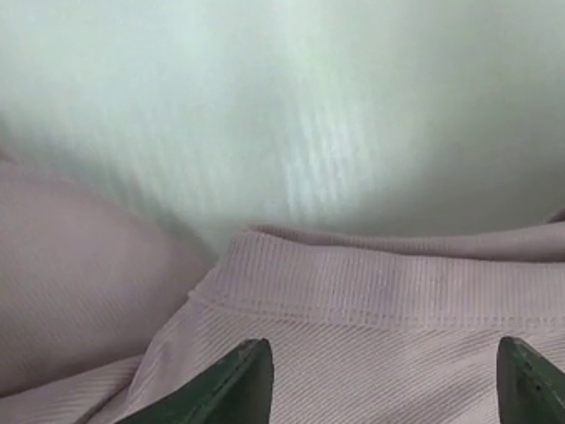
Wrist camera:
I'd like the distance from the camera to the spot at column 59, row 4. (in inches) Roughly 8.6 in.
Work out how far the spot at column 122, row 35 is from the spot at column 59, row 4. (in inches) Roughly 0.8 in.
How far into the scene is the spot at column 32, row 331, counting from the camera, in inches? Roughly 8.3 in.
